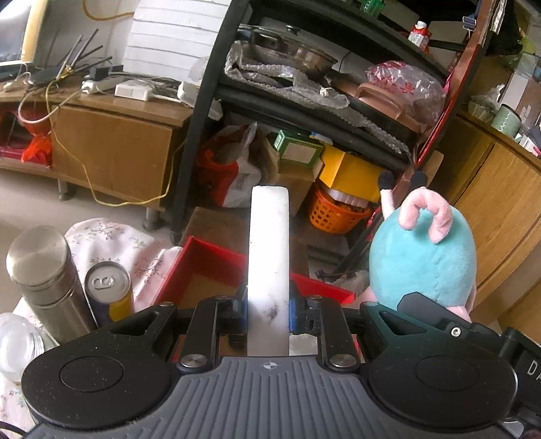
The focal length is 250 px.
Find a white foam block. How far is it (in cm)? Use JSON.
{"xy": [269, 256], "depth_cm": 11.8}
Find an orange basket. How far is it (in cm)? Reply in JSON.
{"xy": [333, 212], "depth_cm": 80.1}
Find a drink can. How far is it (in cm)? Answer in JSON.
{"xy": [109, 290], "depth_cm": 21.3}
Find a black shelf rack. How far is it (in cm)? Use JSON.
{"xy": [202, 111], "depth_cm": 50.7}
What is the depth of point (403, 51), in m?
0.398
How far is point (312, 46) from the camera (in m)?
0.464
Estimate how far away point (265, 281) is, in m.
0.113
